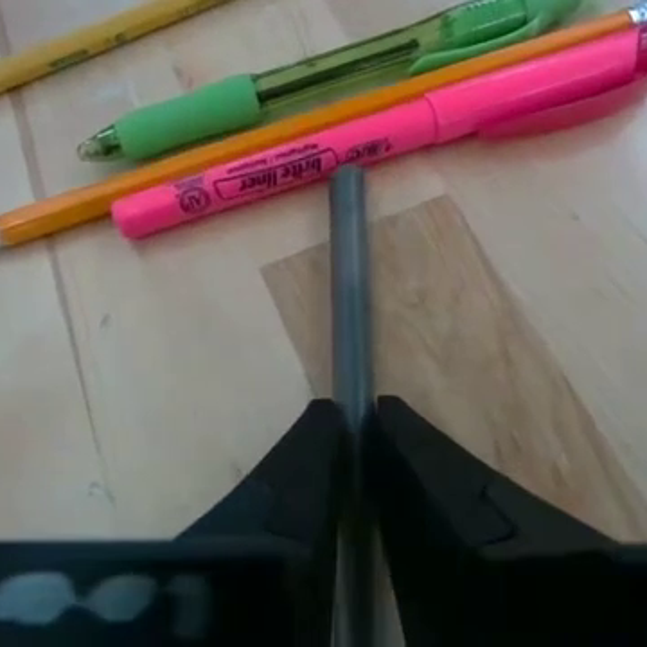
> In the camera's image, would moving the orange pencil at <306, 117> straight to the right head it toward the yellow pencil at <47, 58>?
No.
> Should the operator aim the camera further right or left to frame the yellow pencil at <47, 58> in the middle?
Left.
